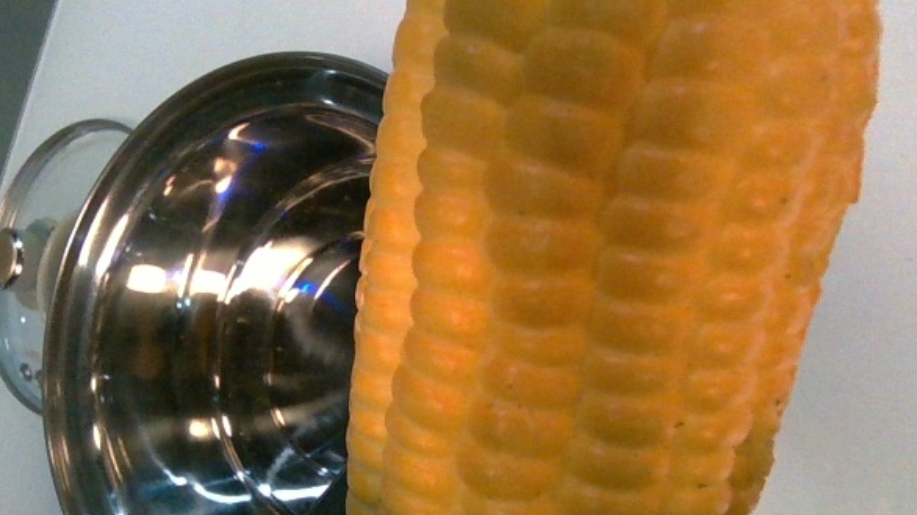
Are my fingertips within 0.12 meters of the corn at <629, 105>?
Yes

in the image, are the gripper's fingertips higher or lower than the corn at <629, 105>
Lower

